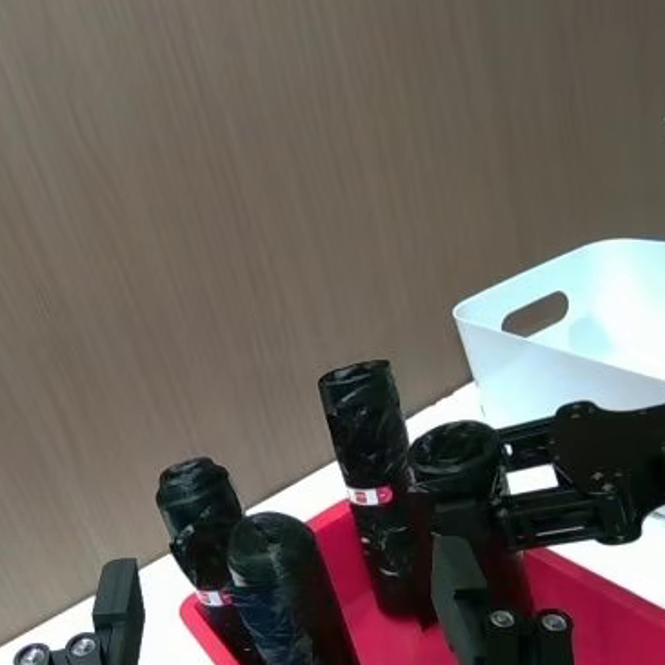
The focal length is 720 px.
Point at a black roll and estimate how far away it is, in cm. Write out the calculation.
Position in the image: (284, 596)
Endpoints: (253, 637), (339, 606)
Apparent size = sqrt((339 - 253)^2 + (637 - 606)^2) = 91 px
True size: about 4.0 cm
Distance = focal length * true size / apparent size = 720 * 4.0 / 91 = 31.6 cm
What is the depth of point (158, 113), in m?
0.54
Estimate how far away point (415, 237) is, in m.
0.67
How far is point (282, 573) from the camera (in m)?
0.29
